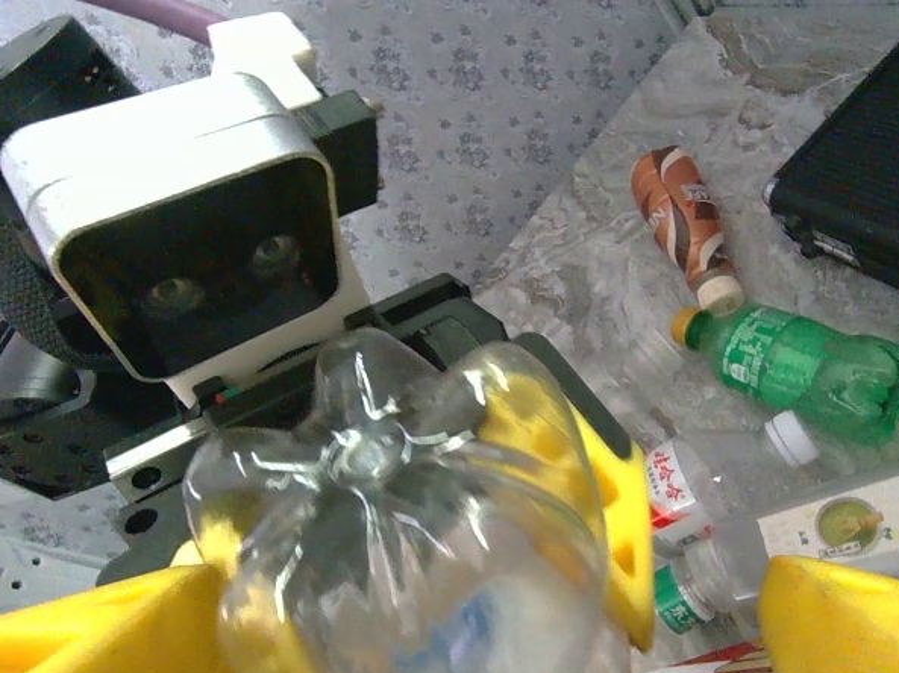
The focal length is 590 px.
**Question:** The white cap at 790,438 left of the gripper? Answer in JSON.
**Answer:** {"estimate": false}

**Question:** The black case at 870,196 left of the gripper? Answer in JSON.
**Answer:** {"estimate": false}

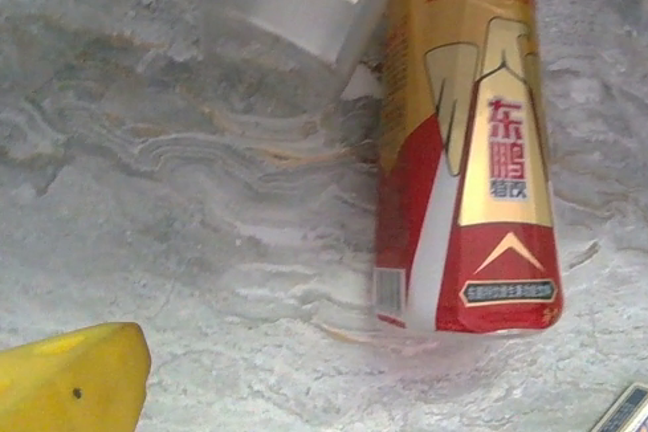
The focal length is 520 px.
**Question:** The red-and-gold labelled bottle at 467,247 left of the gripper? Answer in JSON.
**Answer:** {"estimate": false}

